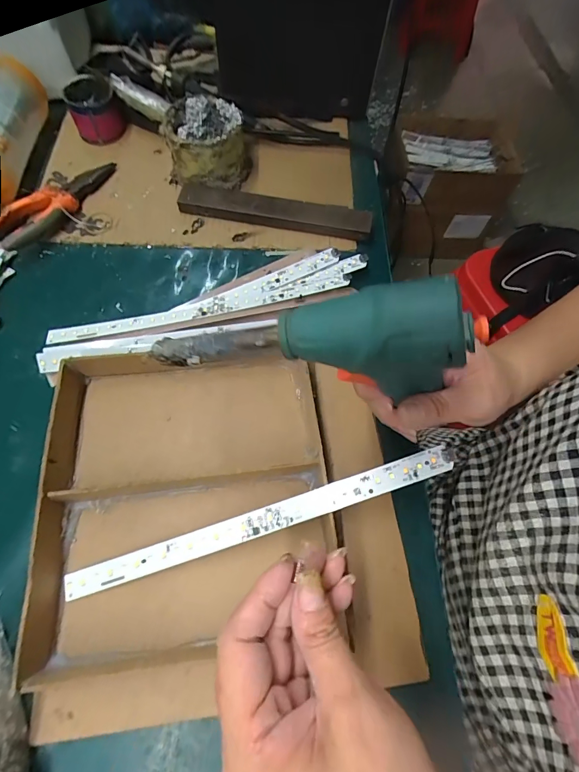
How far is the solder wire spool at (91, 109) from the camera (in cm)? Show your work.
Endpoints: (79, 75), (111, 143)
True span ≈ 8.9 cm
Span in pixels = √((111 − 79)² + (143 − 75)²) = 75 px
Focal length ≈ 370 px
Depth = focal length × true span ÷ span in pixels = 370 × 8.9 ÷ 75 = 43.9 cm
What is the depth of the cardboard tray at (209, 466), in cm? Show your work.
Endpoints: (15, 662), (428, 664)
True span ≈ 30.7 cm
Span in pixels = √((428 − 15)² + (664 − 662)²) = 413 px
Depth = focal length × true span ÷ span in pixels = 370 × 30.7 ÷ 413 = 27.5 cm
